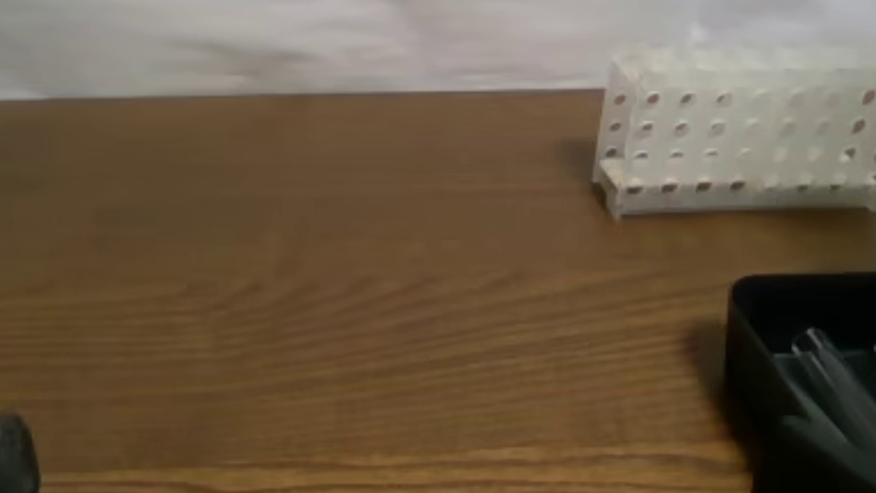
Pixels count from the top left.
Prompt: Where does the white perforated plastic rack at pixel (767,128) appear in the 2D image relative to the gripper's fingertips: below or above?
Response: above

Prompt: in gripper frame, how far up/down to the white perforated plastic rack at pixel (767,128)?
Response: down by 9.4 cm

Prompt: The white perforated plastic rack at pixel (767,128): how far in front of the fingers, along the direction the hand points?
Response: 36.3 cm

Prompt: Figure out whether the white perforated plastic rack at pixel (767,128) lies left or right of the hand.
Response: right

